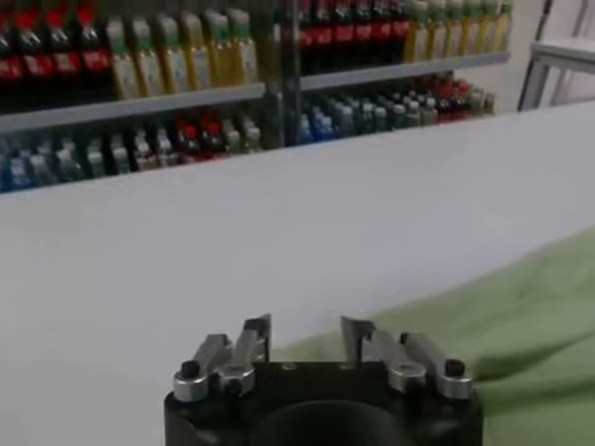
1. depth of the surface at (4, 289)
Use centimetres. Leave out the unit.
37.2
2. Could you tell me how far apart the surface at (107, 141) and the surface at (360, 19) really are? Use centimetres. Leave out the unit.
93.1
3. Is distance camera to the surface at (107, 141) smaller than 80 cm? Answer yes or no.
no
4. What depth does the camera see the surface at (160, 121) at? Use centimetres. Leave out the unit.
139.1
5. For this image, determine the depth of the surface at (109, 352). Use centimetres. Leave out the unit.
31.0
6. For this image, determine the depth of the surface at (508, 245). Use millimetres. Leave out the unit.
420
